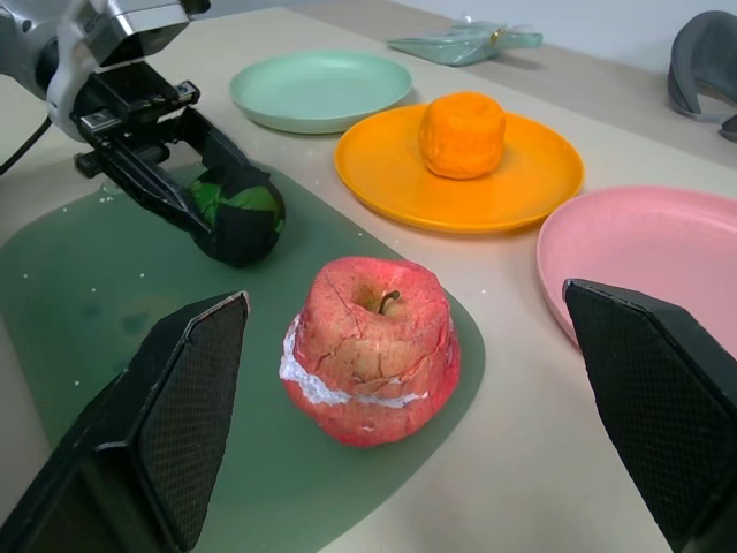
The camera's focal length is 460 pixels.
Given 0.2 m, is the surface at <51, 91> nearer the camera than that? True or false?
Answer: false
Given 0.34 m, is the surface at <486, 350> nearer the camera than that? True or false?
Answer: true
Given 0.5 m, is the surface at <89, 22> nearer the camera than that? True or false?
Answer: true
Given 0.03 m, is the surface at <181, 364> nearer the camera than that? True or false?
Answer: false
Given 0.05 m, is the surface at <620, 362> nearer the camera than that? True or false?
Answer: false
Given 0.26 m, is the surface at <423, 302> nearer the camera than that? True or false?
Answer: true
